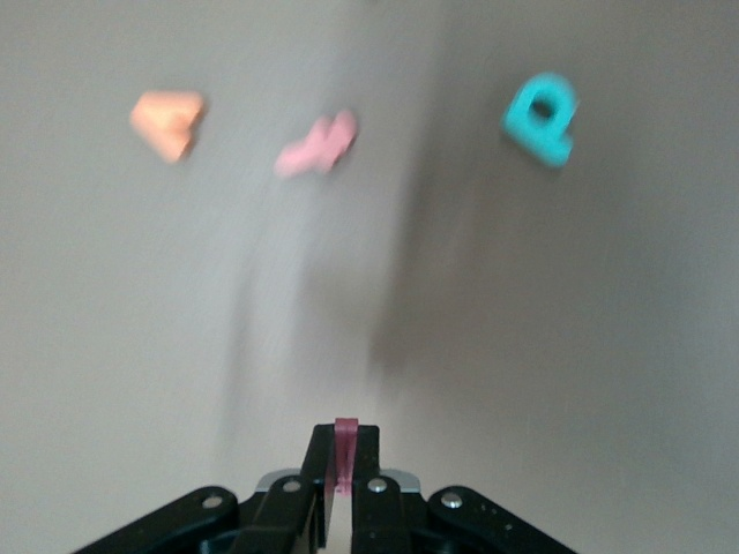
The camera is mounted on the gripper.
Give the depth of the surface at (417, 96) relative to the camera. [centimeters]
18.6
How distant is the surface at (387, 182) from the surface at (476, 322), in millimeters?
76
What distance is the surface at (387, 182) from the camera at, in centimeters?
19.4
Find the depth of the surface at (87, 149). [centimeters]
19.2
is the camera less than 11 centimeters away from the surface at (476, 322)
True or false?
false
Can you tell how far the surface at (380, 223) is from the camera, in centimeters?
19.8
